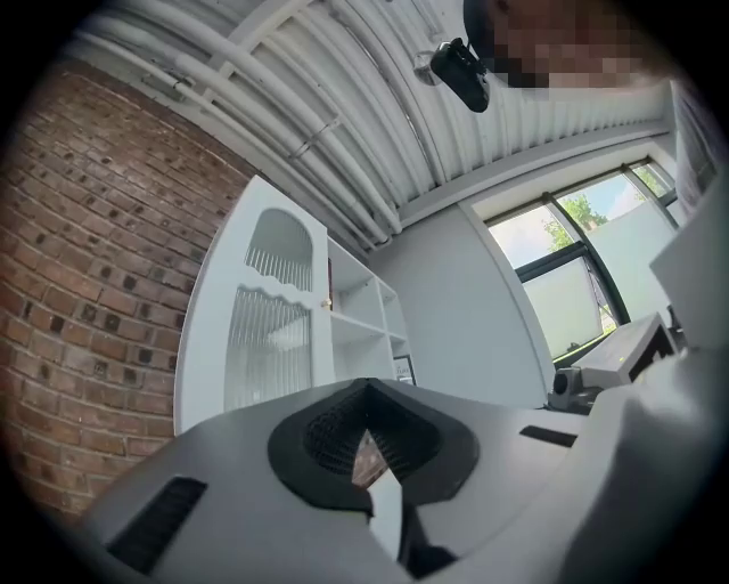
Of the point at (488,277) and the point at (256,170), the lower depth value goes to the point at (256,170).
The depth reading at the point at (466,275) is 1.216 metres.
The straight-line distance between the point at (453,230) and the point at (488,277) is 0.523 metres.
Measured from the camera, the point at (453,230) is 1.379 metres away.
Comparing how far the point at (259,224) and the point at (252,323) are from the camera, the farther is the point at (259,224).
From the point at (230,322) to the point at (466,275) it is 1.417 metres.
